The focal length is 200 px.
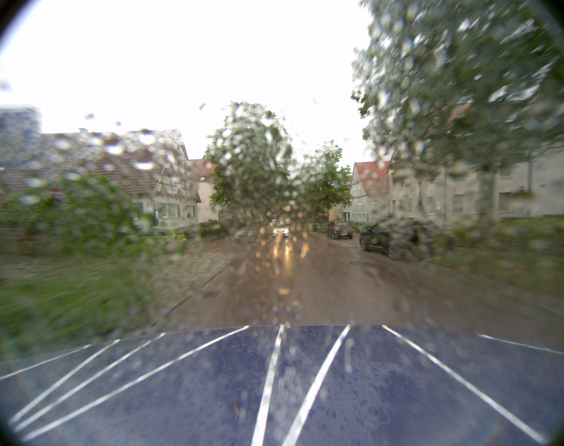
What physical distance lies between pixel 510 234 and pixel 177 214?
22.1 metres

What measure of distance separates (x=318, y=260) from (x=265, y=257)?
276cm

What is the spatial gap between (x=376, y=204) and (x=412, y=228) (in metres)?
24.4

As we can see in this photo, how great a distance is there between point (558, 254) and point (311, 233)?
20.8m

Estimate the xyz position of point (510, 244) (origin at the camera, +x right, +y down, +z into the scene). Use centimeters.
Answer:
(896, 74, 781)

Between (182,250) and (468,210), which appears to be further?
(468,210)

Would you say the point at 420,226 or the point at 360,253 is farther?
the point at 360,253

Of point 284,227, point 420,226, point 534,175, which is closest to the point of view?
point 420,226

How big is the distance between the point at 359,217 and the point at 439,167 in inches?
1094

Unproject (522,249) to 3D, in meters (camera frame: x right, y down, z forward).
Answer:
(8.36, 0.86, 6.91)

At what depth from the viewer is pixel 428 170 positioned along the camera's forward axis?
568 centimetres

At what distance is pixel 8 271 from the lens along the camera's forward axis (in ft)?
22.8

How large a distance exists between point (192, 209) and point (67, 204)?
547 inches

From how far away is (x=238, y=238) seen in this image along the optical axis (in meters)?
15.6

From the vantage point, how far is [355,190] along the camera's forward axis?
33714 mm

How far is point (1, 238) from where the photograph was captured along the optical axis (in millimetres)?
8870

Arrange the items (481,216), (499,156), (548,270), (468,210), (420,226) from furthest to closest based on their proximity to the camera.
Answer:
(468,210), (420,226), (481,216), (499,156), (548,270)

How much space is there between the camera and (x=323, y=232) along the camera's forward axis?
22169 mm

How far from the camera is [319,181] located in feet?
73.0

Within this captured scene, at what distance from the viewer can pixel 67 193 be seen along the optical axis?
9040 millimetres

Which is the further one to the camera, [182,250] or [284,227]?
[284,227]

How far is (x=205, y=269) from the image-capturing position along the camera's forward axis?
296 inches

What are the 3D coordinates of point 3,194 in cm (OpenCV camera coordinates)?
(-1435, -158, 1017)
